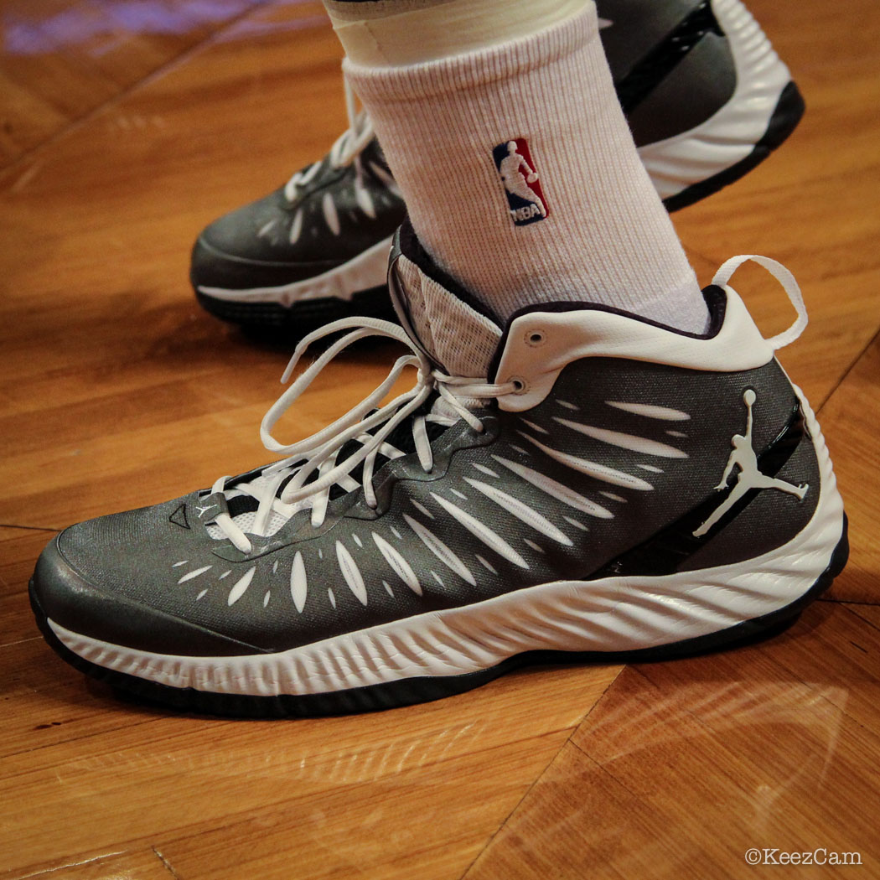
> What length does the white midsole at [516, 623] have?
[A] 303 mm
[B] 175 mm
A
> Okay, and how long is the basketball shoe at [474, 515]?
[A] 120 mm
[B] 74 mm
[C] 195 mm
[D] 315 mm
D
